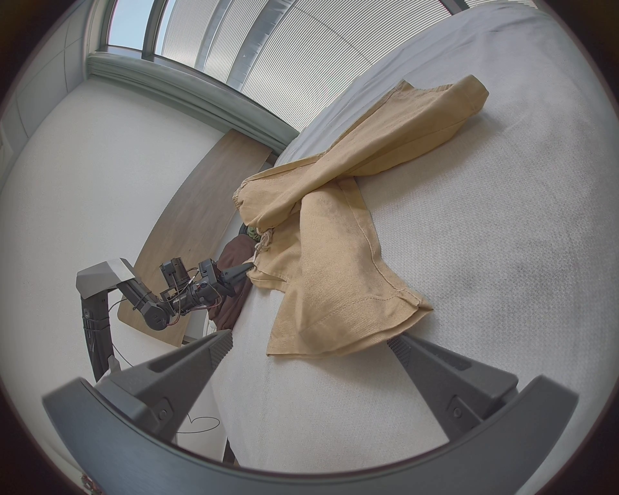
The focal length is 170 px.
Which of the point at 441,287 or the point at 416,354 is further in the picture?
the point at 441,287

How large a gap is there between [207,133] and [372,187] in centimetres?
151.5

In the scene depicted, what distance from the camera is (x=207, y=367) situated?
61mm

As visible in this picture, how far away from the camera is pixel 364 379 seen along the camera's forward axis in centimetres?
9.8

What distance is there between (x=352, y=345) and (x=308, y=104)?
53.80 inches

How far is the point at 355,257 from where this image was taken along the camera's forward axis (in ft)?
0.361

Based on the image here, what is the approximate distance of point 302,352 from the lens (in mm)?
157

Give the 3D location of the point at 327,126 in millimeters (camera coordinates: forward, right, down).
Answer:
(481, 63, -406)

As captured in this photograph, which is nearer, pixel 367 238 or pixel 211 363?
pixel 211 363

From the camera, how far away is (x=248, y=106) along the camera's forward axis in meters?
0.920

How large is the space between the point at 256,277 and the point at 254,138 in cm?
129.0

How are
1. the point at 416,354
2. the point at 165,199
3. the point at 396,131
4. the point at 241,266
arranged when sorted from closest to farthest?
1. the point at 416,354
2. the point at 396,131
3. the point at 241,266
4. the point at 165,199

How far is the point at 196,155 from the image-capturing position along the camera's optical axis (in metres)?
0.983

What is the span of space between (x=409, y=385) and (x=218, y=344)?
0.376 ft

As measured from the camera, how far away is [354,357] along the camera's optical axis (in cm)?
11.5

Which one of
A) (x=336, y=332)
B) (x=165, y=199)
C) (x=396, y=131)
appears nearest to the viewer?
(x=336, y=332)

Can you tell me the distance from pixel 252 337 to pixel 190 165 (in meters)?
1.240

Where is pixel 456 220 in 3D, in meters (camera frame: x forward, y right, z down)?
(0.091, 0.102, -0.019)

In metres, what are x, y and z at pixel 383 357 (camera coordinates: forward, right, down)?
(0.097, 0.052, 0.076)

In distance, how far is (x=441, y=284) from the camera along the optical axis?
3.41 inches

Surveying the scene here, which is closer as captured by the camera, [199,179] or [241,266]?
[241,266]

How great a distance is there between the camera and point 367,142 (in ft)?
0.461

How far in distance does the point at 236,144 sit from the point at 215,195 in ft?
1.592
